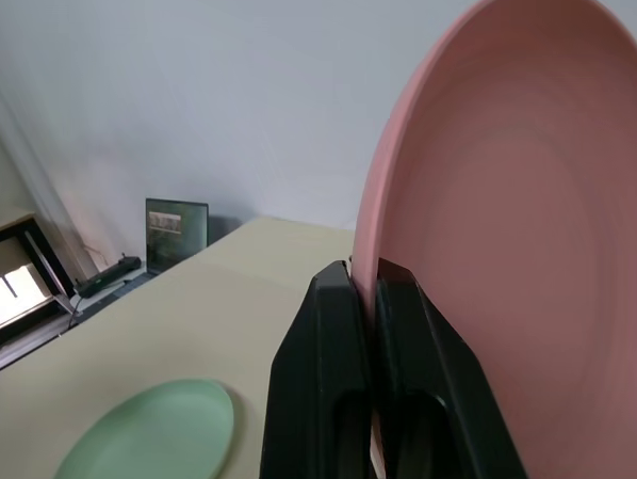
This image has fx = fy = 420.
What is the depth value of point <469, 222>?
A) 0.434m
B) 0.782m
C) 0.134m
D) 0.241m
C
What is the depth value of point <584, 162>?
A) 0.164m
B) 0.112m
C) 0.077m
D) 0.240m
A
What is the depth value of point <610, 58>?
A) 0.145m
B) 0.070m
A
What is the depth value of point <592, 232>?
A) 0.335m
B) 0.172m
B
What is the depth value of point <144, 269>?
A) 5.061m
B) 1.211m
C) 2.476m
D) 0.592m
B
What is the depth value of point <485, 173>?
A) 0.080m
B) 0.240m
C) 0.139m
C
